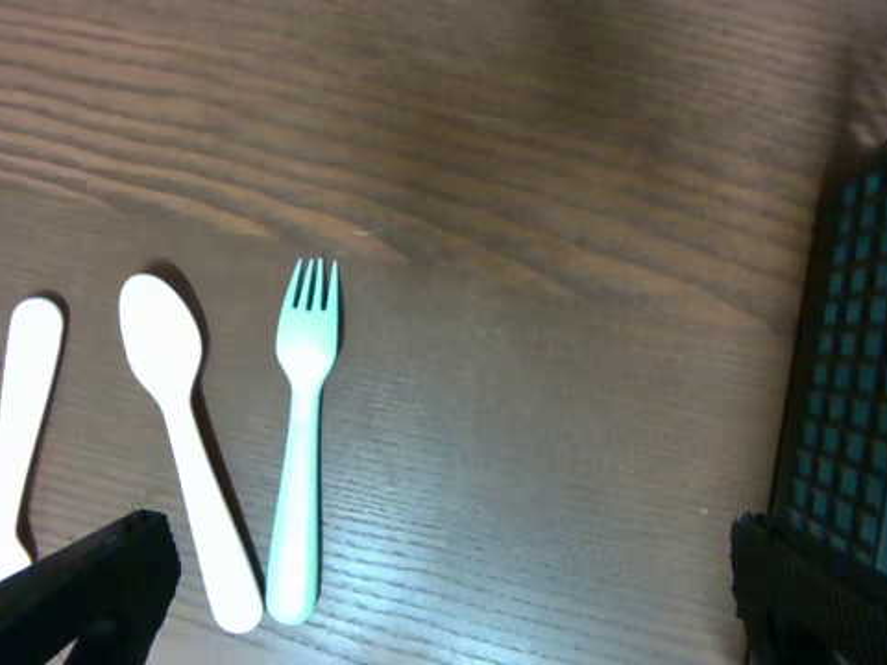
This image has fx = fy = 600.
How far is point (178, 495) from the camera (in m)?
0.267
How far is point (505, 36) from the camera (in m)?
0.265
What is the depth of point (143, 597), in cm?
8.8
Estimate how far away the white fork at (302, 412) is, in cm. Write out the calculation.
Actual span: about 16.0 cm
Opposite edges: (289, 623), (312, 258)
Span in the image = sqrt((312 - 289)^2 + (623 - 258)^2) = 366 px
Distance from the camera = focal length * actual span / span in the image = 600 * 16.0 / 366 = 26.2 cm
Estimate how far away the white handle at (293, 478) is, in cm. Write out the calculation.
Actual span: about 10.2 cm
Opposite edges: (292, 623), (294, 390)
Span in the image = sqrt((294 - 292)^2 + (623 - 390)^2) = 233 px
Distance from the camera = focal length * actual span / span in the image = 600 * 10.2 / 233 = 26.3 cm
